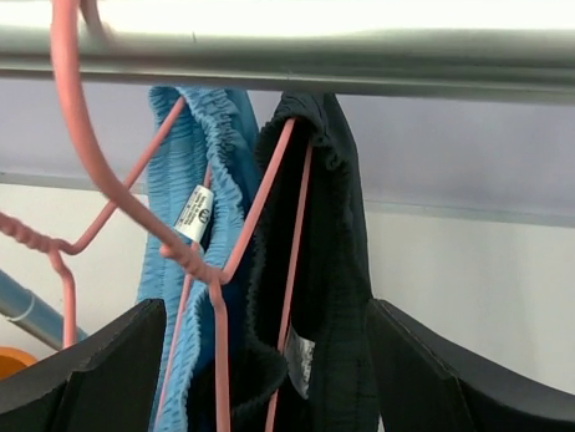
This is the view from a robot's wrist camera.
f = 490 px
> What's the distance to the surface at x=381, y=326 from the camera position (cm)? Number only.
13.1
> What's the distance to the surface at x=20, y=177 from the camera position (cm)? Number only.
79.7
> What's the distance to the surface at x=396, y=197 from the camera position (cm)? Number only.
67.3
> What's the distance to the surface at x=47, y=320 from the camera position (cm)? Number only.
30.3
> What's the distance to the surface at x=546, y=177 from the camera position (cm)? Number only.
58.7
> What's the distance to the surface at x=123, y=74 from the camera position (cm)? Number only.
8.9
